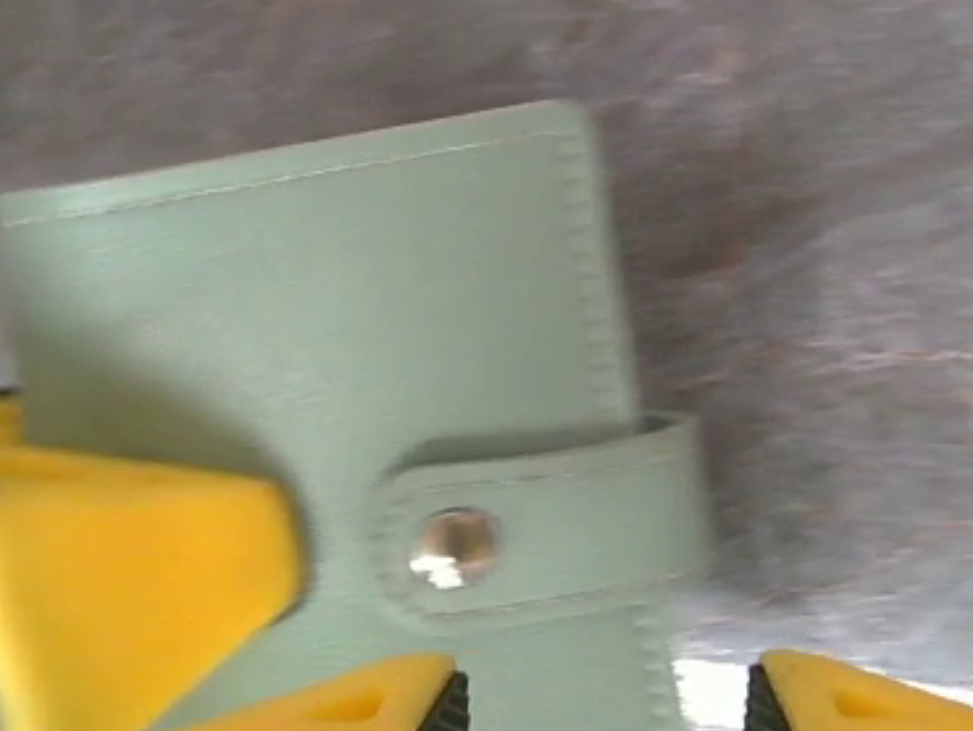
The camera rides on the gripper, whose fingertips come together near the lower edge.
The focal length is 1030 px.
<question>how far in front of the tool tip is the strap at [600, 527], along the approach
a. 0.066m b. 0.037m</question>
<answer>b</answer>
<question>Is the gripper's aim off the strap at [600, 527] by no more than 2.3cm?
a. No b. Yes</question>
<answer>b</answer>
